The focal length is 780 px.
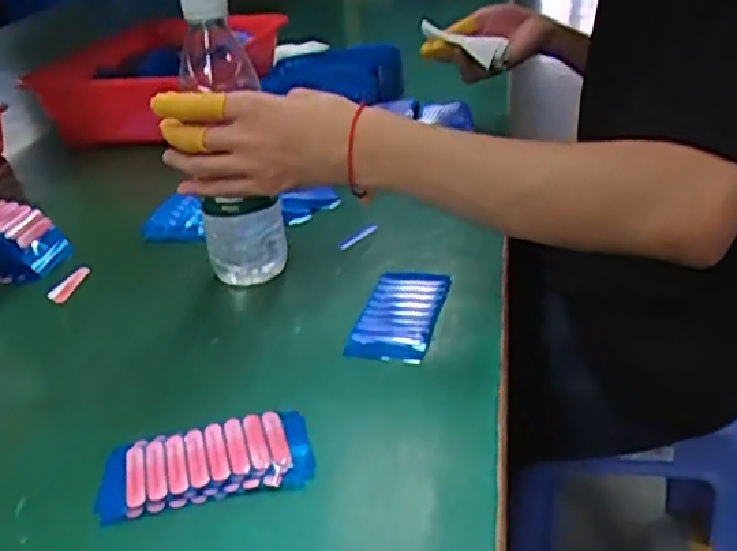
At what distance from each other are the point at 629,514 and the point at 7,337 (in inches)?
44.28

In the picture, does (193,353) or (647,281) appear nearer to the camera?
(193,353)

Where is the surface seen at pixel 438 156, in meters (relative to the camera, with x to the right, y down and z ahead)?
(0.050, -0.085, 0.557)

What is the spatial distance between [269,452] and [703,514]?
1173 millimetres

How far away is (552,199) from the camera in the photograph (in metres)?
0.535

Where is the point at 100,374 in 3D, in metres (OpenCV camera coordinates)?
(-0.196, 0.072, 0.570)

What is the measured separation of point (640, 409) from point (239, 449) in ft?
2.068

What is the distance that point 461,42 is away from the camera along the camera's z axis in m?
0.910

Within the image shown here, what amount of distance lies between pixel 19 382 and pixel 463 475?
1.081 feet

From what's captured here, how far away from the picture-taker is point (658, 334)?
0.851 metres

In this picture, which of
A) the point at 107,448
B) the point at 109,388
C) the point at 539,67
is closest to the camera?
the point at 107,448

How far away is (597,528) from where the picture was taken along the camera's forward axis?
1.357 m

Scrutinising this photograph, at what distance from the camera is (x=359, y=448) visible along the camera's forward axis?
1.531 feet

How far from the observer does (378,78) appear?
3.432ft

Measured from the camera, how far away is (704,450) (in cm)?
89.8

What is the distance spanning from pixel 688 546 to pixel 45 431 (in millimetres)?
1214

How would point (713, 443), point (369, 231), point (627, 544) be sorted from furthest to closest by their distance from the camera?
point (627, 544)
point (713, 443)
point (369, 231)

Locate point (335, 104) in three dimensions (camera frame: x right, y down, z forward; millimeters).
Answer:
(-25, -129, 589)

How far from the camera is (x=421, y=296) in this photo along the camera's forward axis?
59.7 centimetres

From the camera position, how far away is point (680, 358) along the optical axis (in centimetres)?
87.8

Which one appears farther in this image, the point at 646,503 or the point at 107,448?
the point at 646,503

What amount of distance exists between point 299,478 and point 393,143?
10.14 inches

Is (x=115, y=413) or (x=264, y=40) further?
(x=264, y=40)
